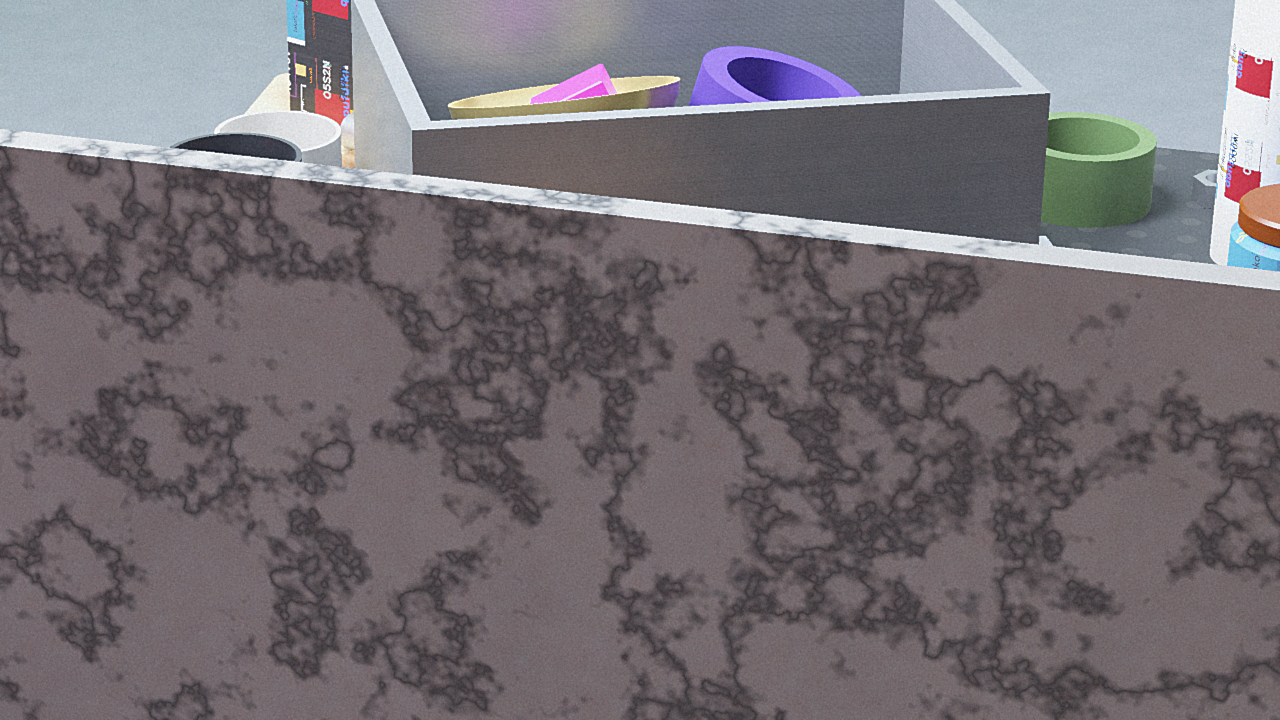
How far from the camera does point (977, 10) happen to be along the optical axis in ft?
15.78

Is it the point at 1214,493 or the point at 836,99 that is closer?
the point at 1214,493

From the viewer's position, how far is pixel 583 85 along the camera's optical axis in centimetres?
187.5

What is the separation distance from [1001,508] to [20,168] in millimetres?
460

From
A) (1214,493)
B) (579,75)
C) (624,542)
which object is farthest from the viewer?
(579,75)

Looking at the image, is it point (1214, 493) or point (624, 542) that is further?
point (624, 542)

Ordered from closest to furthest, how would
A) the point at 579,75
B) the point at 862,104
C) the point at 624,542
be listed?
the point at 624,542 < the point at 862,104 < the point at 579,75

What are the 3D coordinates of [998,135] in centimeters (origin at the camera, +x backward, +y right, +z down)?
(-179.3, 21.2, -13.3)

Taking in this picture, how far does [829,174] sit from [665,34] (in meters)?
0.25

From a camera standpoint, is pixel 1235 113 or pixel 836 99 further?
pixel 1235 113

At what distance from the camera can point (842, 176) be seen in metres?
1.78

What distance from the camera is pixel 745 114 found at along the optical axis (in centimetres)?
175.2

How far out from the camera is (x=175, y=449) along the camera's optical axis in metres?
1.39

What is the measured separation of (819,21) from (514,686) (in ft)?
2.42

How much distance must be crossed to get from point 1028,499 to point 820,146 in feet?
1.69

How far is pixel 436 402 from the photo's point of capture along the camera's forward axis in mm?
1348

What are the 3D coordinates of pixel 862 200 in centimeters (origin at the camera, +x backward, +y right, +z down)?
(-179.1, 13.1, -9.4)

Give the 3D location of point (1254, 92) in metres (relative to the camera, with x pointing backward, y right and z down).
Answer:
(-1.937, 0.392, -0.171)

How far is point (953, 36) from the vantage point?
1.92 metres

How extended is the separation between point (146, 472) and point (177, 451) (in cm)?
2.1

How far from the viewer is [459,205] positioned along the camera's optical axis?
130.6 centimetres

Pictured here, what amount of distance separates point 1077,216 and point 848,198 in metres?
0.32

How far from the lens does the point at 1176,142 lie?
4.26 metres
